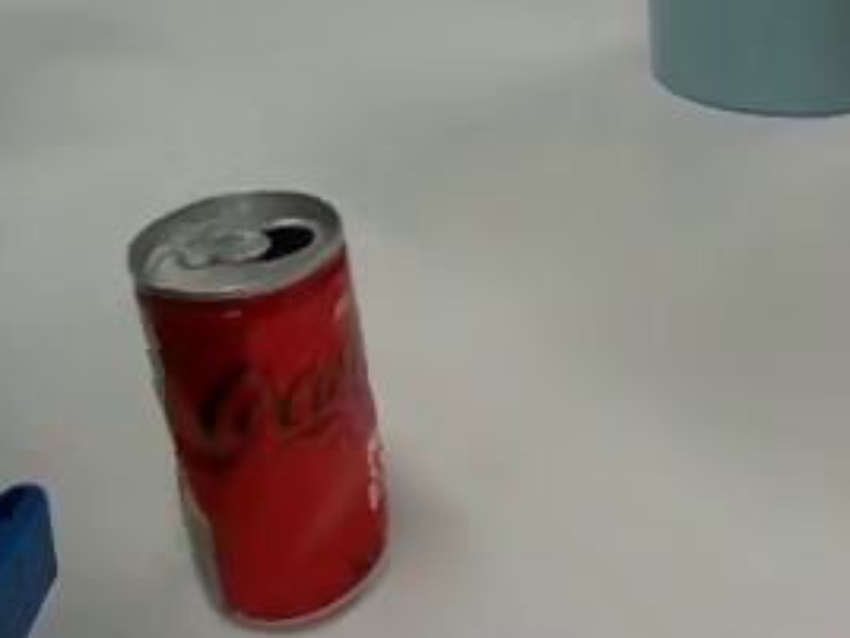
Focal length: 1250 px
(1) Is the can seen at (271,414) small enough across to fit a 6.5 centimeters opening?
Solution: Yes.
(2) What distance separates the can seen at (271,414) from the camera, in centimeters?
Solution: 29 centimeters.
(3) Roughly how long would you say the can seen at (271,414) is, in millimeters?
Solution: 112 millimeters.
